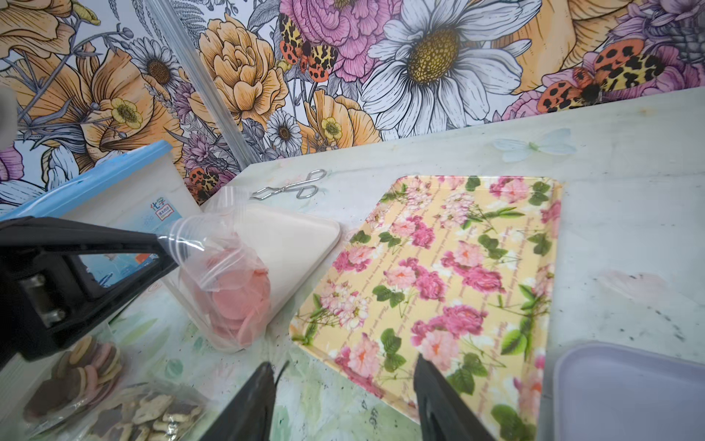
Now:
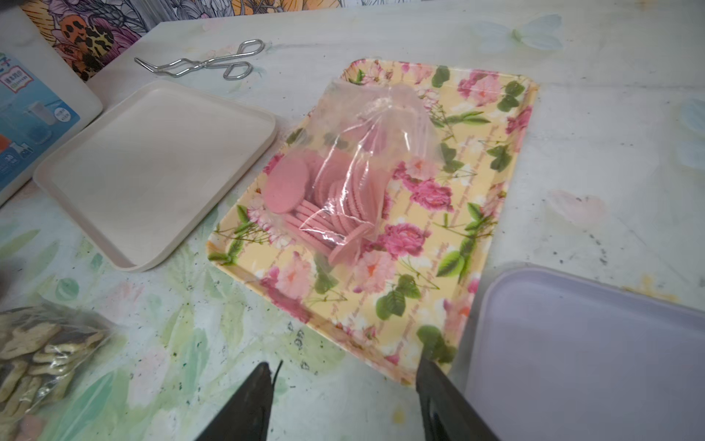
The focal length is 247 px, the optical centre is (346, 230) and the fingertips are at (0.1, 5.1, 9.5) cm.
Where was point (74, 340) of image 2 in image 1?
[183, 410]
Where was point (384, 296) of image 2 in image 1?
[452, 374]
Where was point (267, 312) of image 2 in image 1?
[341, 390]
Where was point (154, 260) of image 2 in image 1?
[246, 341]
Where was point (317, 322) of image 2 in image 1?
[391, 399]
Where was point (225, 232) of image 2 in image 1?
[303, 316]
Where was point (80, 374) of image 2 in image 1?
out of view
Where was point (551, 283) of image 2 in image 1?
[625, 359]
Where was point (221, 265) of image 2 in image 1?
[302, 345]
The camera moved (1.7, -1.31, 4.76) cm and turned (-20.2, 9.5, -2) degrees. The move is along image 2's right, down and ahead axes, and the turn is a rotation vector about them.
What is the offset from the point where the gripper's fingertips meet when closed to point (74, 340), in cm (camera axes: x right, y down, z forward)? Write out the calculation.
Match in image 1: (183, 410)
Lens distortion: small
Without the rotation = (183, 410) rotated by (20.2, -9.5, 2) degrees = (148, 308)
Shift in x = 148 - 74 = 74 px
Pixels from centre = 148 - 346 = -198 px
Depth = (focal length × move right - pixels from centre × move ahead) / shift = (247 × 1.7 - (-198) × 4.76) / 74 = (419.9 - (-942.48)) / 74 = 1362.38 / 74 = 18.4 cm
Right of the camera ≈ -20.3 cm
Down from the camera ≈ 7.6 cm
Offset = (right, down, depth) - fingertips = (-20.3, 7.6, 18.4) - (0.1, 5.1, 9.5) = (-20.4, 2.5, 8.9) cm
Would closing now pinch that exact spot? no
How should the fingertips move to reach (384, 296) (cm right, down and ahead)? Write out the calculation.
Match in image 1: (452, 374)
Lens distortion: small, but non-square pixels can throw off triangulation
Depth ≈ 18.3 cm
Right of the camera ≈ 2.9 cm
Down from the camera ≈ 4.6 cm
Offset = (right, down, depth) - fingertips = (2.9, 4.6, 18.3) - (0.1, 5.1, 9.5) = (2.8, -0.5, 8.8) cm
Would closing now pinch that exact spot? no
